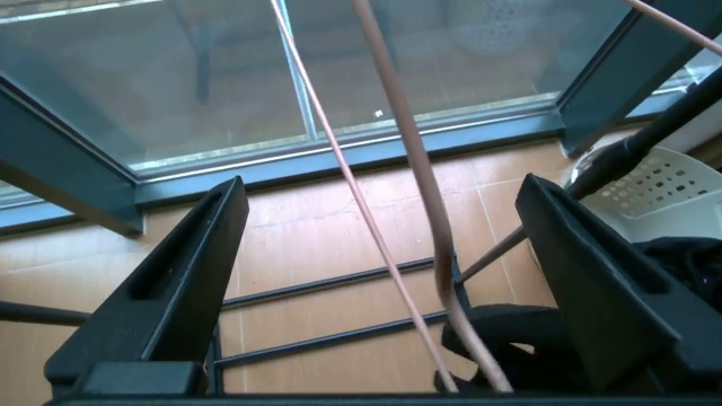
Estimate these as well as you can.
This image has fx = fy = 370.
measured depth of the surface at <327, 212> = 1240 mm
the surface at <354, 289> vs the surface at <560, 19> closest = the surface at <560, 19>
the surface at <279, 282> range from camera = 1147 mm
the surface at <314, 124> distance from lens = 1174 mm
